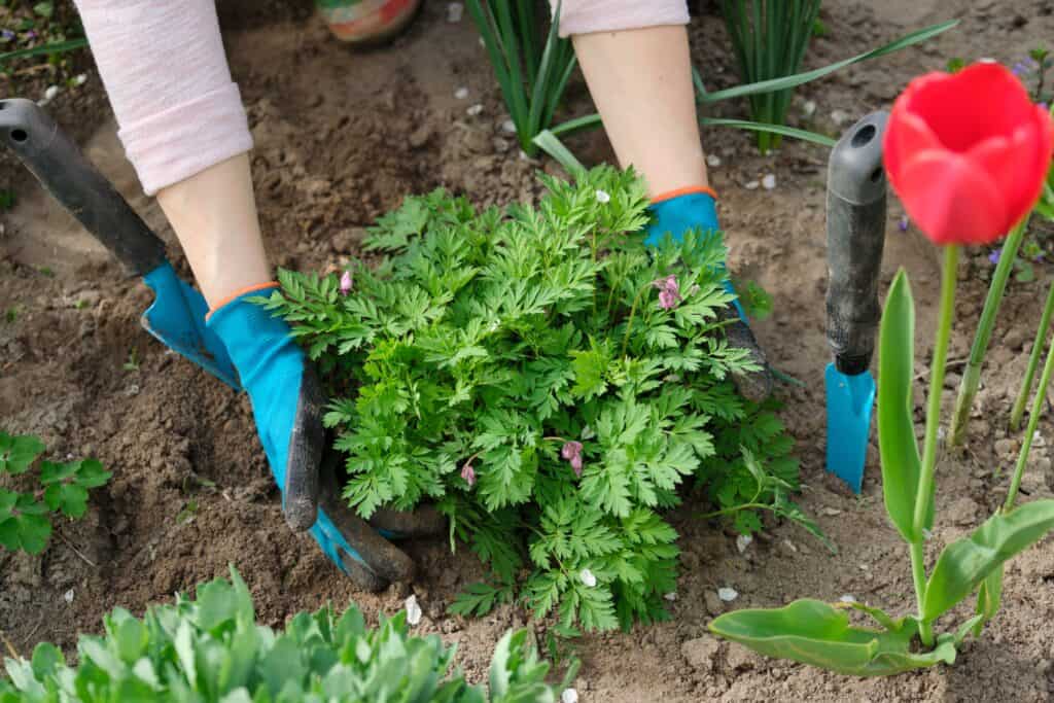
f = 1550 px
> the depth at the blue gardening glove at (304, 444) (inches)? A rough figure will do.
38 in
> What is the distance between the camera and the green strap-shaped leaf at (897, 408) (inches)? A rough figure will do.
32 in
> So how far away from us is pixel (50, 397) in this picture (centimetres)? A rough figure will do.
111 cm
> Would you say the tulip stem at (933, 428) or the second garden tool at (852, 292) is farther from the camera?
The second garden tool
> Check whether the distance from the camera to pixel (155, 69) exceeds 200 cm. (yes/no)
No
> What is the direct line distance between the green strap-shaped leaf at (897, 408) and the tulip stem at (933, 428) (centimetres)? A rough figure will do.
6 cm
